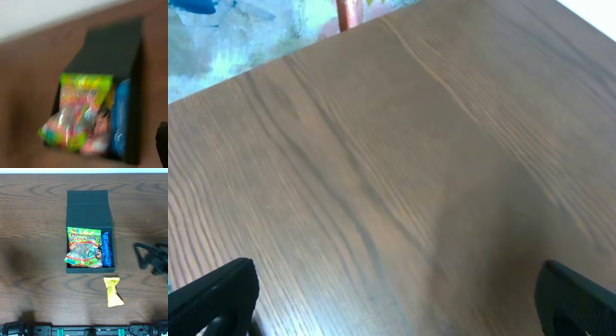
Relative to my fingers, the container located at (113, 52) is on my right.
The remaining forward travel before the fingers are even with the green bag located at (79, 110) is 232 mm.
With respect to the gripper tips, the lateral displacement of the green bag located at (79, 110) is 14 mm right.
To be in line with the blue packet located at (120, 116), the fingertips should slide 99 mm right.
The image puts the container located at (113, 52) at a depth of 458 mm.
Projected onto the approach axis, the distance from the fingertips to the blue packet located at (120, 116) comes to 211 mm.
